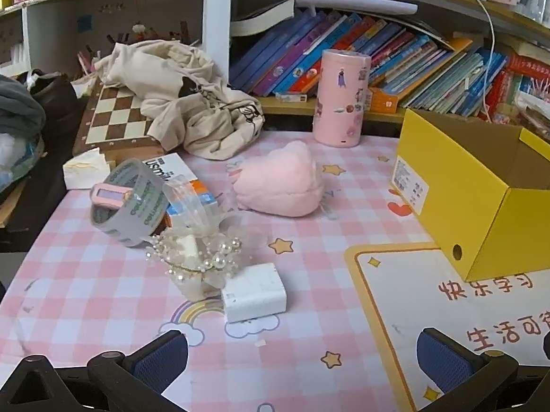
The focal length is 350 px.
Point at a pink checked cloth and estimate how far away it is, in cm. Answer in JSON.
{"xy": [83, 295], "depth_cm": 29.0}
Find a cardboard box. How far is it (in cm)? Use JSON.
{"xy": [503, 203], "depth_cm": 29.1}
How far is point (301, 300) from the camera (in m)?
0.32
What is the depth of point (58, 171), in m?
0.41
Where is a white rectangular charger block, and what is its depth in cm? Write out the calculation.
Pixel: (256, 293)
Endpoints: (222, 298), (283, 285)
Size in pixels = √((283 − 222)² + (298 − 285)²) = 62 px
Physical size ≈ 5.1 cm
Depth = focal length × physical size / size in pixels = 350 × 5.1 / 62 = 28.8 cm
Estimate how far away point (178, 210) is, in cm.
34.6
